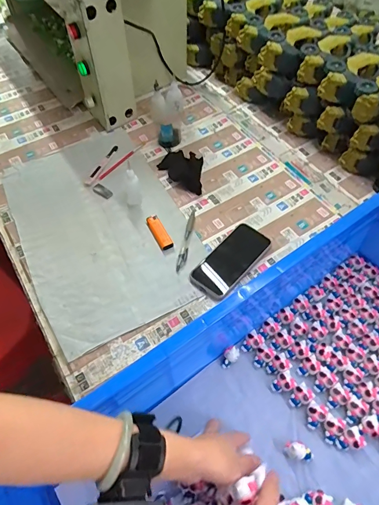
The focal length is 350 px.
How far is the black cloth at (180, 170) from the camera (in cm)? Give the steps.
Edges: (156, 166), (202, 166)
Physical size across the view ≈ 10.2 cm
Apparent size = 202 - 156 = 46 px
Distance from the camera = focal length * physical size / apparent size = 350 * 10.2 / 46 = 77.6 cm
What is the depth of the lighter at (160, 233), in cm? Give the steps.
Edges: (149, 216), (169, 249)
Physical size across the view ≈ 7.4 cm
Apparent size = sqrt((169 - 149)^2 + (249 - 216)^2) = 39 px
Distance from the camera = focal length * physical size / apparent size = 350 * 7.4 / 39 = 66.4 cm
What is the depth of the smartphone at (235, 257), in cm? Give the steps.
Edges: (200, 290), (259, 232)
Physical size across the view ≈ 15.3 cm
Apparent size = sqrt((259 - 200)^2 + (290 - 232)^2) = 83 px
Distance from the camera = focal length * physical size / apparent size = 350 * 15.3 / 83 = 64.5 cm
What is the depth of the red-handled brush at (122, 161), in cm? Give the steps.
Edges: (97, 180), (145, 142)
Physical size across the view ≈ 14.1 cm
Apparent size = sqrt((145 - 97)^2 + (180 - 142)^2) = 61 px
Distance from the camera = focal length * physical size / apparent size = 350 * 14.1 / 61 = 80.9 cm
